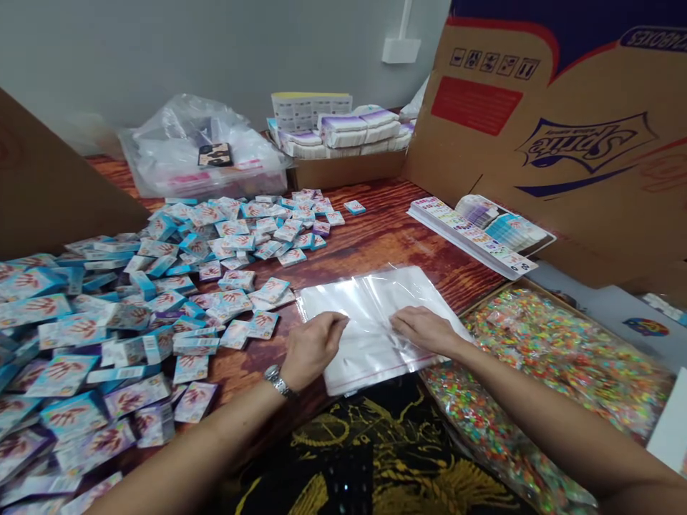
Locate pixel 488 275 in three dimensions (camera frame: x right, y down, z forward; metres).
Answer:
(0.355, 0.057, 0.529)

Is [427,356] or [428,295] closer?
[427,356]

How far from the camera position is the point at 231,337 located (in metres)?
0.399

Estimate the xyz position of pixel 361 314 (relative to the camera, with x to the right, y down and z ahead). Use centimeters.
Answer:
(3.6, 14.7, 43.8)

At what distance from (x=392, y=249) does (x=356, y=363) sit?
1.123ft

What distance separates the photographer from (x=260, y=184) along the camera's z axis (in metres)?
0.606

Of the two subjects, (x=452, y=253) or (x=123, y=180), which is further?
(x=123, y=180)

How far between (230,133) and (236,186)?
217 millimetres

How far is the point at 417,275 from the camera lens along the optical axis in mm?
503

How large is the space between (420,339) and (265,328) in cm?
26.4

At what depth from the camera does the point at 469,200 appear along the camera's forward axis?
1.864 ft

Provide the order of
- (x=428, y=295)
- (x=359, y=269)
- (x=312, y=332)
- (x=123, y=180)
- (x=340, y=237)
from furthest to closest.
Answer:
(x=123, y=180)
(x=340, y=237)
(x=359, y=269)
(x=428, y=295)
(x=312, y=332)

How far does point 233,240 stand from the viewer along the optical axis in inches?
18.66

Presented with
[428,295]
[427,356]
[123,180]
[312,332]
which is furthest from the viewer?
[123,180]

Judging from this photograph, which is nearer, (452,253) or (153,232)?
(153,232)

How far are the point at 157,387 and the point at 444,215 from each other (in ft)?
2.391

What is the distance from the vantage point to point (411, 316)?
367 mm

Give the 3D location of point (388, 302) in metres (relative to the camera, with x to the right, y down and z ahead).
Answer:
(0.093, 0.123, 0.456)

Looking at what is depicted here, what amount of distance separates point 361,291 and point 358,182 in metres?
0.508

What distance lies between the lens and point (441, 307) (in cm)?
44.5

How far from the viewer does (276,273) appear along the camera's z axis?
509mm

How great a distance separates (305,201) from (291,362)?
51.5cm

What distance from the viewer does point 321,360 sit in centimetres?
28.2
